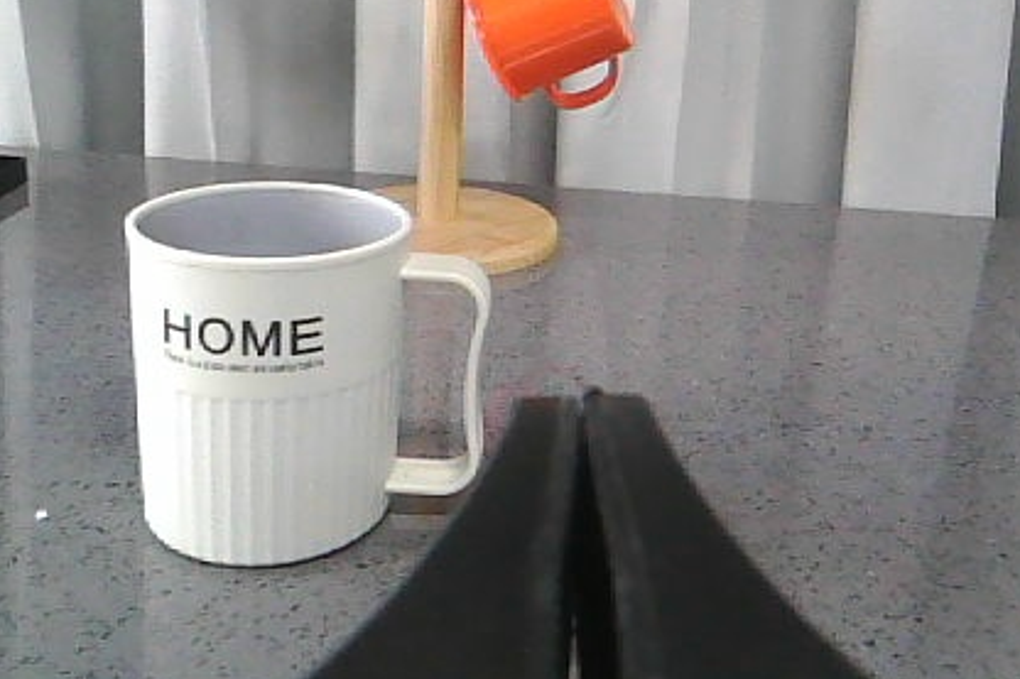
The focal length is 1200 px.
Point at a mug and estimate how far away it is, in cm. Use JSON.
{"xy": [278, 371], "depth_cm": 33.5}
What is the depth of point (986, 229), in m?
0.736
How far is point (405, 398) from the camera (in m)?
0.473
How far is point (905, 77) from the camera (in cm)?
74.0
